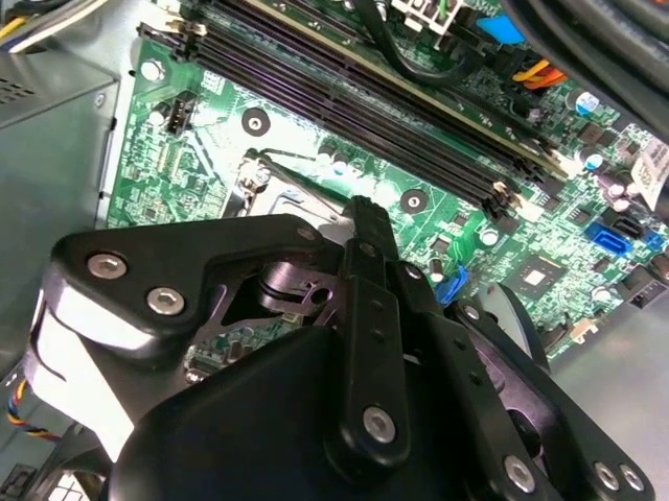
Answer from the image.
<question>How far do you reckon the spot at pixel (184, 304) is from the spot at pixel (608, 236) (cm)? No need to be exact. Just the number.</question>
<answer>18</answer>
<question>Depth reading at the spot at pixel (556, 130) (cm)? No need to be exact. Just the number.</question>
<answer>16</answer>
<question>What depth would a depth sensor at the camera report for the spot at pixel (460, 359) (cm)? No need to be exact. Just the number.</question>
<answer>9</answer>
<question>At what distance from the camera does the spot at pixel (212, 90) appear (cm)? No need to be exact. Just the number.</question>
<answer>16</answer>
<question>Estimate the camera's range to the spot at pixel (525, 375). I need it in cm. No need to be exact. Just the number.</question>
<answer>10</answer>
